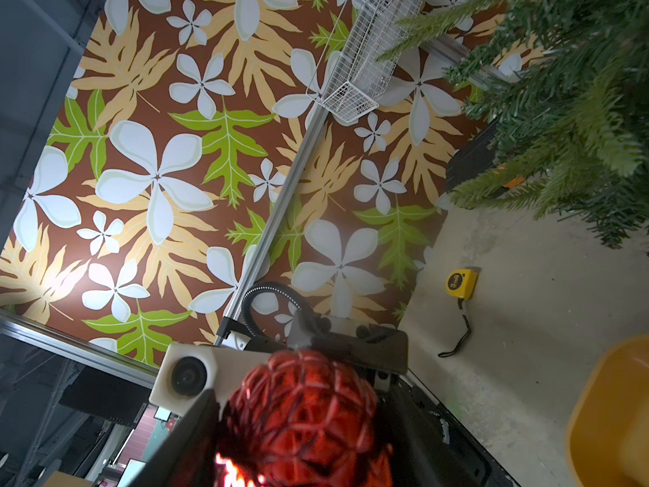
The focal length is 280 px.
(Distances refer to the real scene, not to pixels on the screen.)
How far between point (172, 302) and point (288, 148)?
0.458 metres

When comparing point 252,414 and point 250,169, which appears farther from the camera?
point 250,169

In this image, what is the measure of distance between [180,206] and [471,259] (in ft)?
2.184

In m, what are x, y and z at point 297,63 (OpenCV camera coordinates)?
(-0.071, -0.417, 0.697)

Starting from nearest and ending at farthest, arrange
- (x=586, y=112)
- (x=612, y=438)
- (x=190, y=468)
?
(x=190, y=468), (x=586, y=112), (x=612, y=438)

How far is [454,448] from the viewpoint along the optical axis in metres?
0.491

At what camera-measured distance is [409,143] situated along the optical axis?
79.3 centimetres

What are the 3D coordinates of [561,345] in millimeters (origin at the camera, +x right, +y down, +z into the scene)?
(321, 130, 420)

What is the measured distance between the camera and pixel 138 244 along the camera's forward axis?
63.7 cm

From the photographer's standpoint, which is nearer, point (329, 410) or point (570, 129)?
point (329, 410)

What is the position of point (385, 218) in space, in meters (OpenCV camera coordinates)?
(0.161, -0.065, 0.793)

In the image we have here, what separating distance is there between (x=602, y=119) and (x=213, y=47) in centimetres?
73.3

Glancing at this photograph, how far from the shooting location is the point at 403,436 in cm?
8.1

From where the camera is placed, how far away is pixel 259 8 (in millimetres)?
665

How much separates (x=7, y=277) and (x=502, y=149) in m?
0.933

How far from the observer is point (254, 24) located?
665mm

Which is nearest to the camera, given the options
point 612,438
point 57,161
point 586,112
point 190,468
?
point 190,468

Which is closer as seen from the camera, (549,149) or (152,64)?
(549,149)

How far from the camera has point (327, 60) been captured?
28.15 inches

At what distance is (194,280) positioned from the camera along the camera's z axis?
677mm

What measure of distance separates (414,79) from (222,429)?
876 millimetres

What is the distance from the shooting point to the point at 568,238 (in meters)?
0.469

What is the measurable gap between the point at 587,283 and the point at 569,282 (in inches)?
0.81
